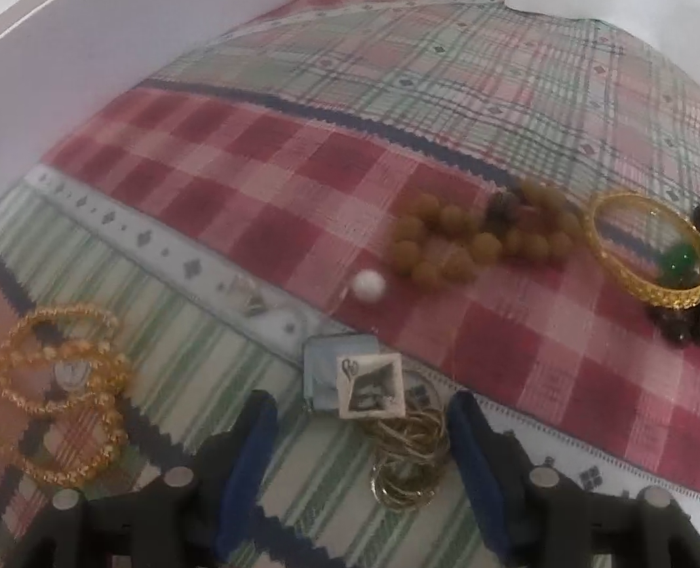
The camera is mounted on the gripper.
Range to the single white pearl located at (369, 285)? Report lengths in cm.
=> 13.7cm
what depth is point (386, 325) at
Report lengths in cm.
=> 13.5cm
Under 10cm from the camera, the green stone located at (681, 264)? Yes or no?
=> No
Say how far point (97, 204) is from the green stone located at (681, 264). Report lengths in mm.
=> 284mm
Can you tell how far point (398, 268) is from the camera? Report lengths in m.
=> 0.143m
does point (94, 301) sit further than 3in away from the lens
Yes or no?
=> Yes
